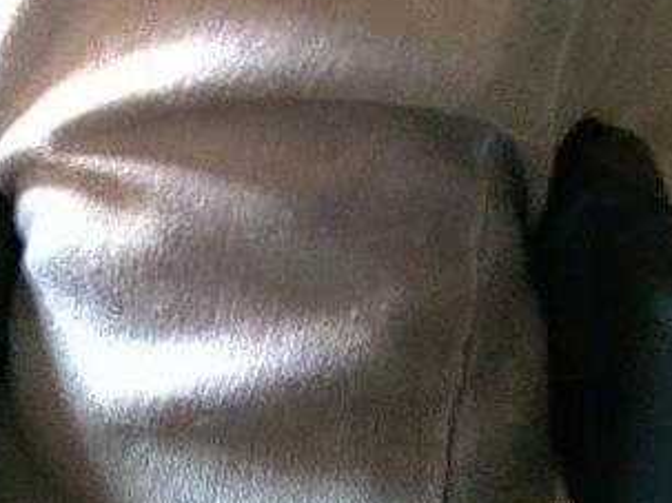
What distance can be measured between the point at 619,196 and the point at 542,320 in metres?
0.013

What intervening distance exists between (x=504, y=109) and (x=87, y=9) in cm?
3.4

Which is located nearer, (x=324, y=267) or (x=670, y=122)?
(x=324, y=267)

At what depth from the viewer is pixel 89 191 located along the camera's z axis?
0.071m

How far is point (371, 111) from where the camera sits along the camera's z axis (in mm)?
67

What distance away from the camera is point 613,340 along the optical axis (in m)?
0.074

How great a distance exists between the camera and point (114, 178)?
0.070 metres

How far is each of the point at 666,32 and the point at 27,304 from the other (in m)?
0.068

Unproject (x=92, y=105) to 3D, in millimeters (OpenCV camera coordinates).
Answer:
(-19, -12, 69)

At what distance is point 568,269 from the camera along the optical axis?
8.0cm

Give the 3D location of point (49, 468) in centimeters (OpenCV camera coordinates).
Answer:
(-2.4, 1.8, 7.3)

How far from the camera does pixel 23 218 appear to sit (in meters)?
0.077

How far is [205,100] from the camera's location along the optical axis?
2.59 inches

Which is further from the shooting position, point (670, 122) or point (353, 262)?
point (670, 122)

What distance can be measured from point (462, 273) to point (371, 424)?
0.014 metres

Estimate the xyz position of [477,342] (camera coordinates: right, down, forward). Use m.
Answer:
(0.011, 0.007, 0.074)

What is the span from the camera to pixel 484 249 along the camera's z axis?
0.243 ft

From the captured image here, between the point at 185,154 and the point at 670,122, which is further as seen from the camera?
the point at 670,122

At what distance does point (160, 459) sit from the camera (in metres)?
0.070

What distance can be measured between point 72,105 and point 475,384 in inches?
1.57

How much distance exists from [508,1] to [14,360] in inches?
2.02
